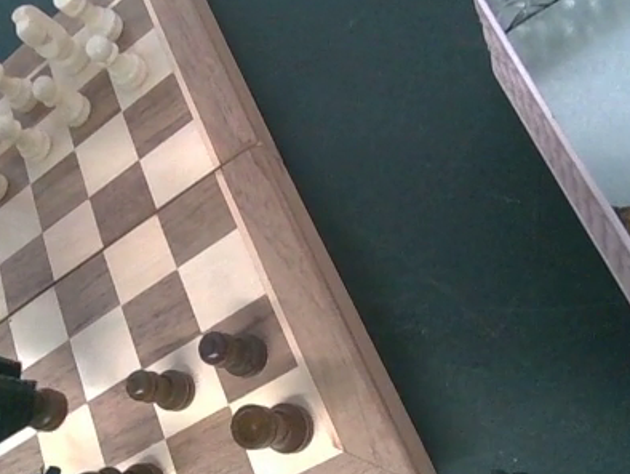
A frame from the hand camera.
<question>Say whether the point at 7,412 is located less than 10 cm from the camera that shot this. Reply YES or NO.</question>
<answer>NO</answer>
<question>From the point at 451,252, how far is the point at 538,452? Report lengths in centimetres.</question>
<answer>7.4 cm</answer>
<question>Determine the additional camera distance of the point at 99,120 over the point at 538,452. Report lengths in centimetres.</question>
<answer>8.9 cm</answer>
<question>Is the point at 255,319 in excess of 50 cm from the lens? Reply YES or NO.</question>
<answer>NO</answer>
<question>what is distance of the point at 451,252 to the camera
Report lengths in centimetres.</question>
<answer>23.3 cm</answer>
